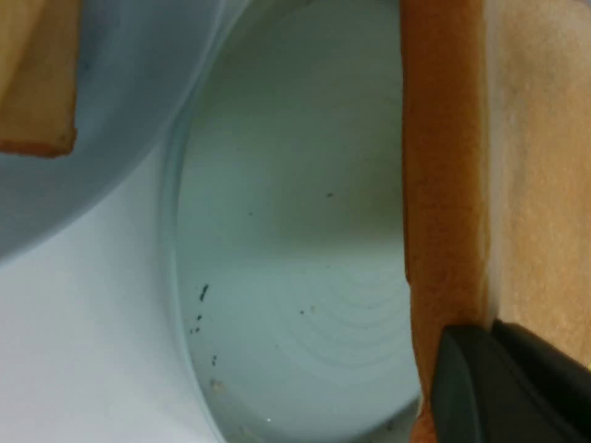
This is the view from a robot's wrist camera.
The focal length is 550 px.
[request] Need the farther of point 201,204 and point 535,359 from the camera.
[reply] point 201,204
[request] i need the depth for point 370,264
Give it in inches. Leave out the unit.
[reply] 8.0
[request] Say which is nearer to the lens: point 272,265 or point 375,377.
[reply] point 272,265
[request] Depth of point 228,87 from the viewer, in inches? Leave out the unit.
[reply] 6.0
